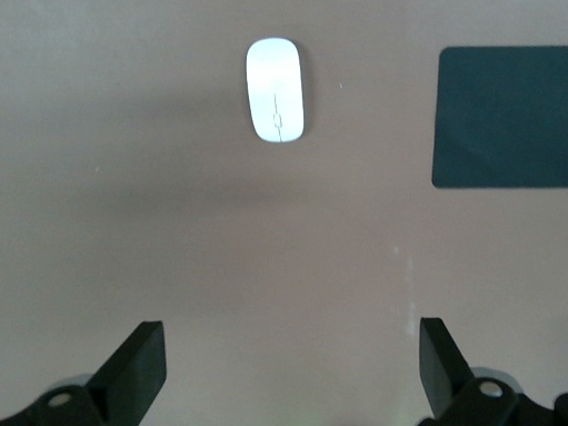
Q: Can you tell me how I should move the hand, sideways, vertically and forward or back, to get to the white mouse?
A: left by 4.3cm, up by 14.8cm, forward by 31.1cm
